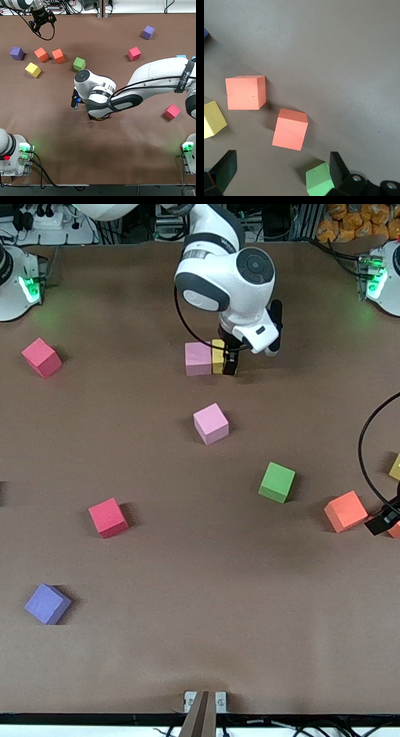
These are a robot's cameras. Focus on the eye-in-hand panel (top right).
**In the camera on the hand, the green block seen at (318, 183) is how much up or down from the gripper center line?
Options: up by 5.3 inches | down by 5.3 inches**
down by 5.3 inches

**After going 10 inches forward, am I still short of the green block seen at (318, 183)?
Options: No | Yes**
No

**How much do the fingers need to go left or right to get in line with the green block seen at (318, 183)?
Options: right by 2.5 inches | left by 2.5 inches**
right by 2.5 inches

